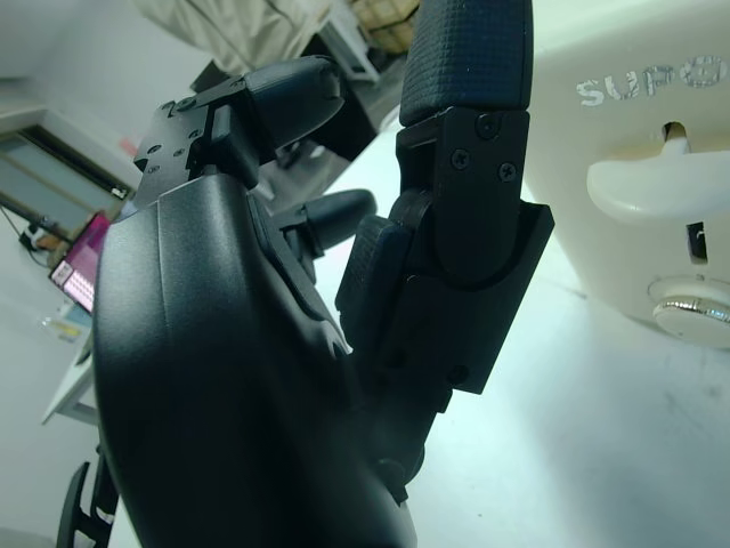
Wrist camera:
In this image, the depth of the spot at pixel (626,117) is roughly 7.1cm.
Between the spot at pixel (122,69) and the spot at pixel (617,453), the nearer to the camera turns out to be the spot at pixel (617,453).
The range from the camera to the spot at pixel (580,97) is 7.4cm.
Comparing the spot at pixel (599,78) and the spot at pixel (51,127), the more distant object is the spot at pixel (51,127).
The distance from the camera to the spot at pixel (66,125) comes out to 242.4cm.
A string stretched from the spot at pixel (66,125) to the spot at pixel (122,69) would measure 61.3cm.
